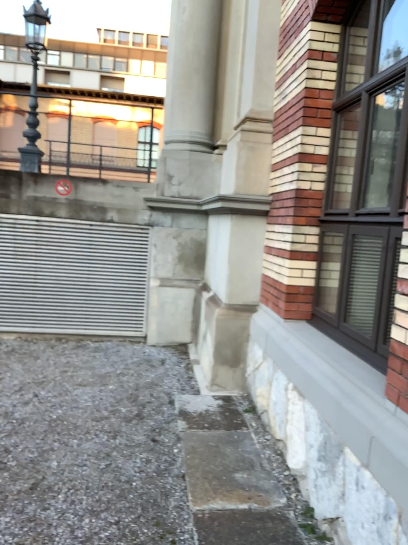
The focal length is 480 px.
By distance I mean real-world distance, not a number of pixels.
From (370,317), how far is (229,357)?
1810 mm

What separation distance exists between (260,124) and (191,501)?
3.37m

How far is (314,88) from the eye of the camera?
3.73 metres

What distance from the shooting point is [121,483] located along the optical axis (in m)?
3.01

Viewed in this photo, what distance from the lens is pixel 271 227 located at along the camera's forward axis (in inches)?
179

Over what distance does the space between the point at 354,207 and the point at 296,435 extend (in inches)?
73.9

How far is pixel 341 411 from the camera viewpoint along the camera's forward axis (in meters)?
2.51

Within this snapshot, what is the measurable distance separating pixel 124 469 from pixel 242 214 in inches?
101

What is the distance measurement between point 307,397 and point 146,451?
4.06ft

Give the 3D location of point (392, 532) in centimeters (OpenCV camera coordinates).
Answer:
(76, 105, 193)

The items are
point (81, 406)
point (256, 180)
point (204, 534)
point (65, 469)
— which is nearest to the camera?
point (204, 534)

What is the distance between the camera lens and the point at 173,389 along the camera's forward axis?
4.72m

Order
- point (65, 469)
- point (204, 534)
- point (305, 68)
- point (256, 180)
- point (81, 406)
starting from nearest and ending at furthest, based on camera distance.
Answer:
1. point (204, 534)
2. point (65, 469)
3. point (305, 68)
4. point (81, 406)
5. point (256, 180)

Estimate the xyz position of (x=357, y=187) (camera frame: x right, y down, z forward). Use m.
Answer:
(1.25, -0.70, 3.90)

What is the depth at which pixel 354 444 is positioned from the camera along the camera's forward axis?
233 cm

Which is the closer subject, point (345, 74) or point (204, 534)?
point (204, 534)

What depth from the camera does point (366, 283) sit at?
144 inches

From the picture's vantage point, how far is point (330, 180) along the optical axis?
3.87 meters

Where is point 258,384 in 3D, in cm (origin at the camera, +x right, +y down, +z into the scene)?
(48, 99, 422)

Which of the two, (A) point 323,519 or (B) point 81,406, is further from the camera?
(B) point 81,406

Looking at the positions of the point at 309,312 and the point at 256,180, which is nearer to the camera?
the point at 309,312

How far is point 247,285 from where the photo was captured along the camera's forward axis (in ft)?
15.6

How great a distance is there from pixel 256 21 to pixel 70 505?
15.3 feet
